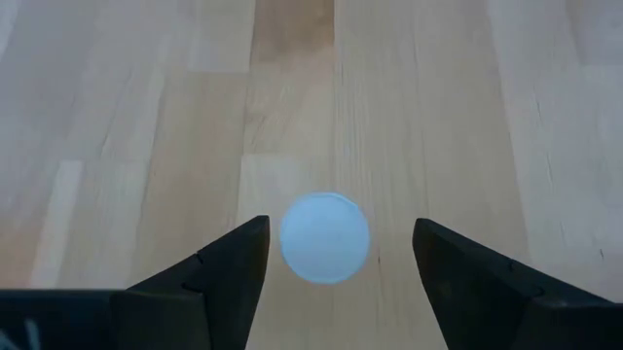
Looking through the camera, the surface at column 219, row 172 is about 161 millimetres away.
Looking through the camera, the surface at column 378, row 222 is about 153 millimetres away.
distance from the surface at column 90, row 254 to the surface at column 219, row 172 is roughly 72 millimetres
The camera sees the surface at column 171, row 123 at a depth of 168 millimetres.
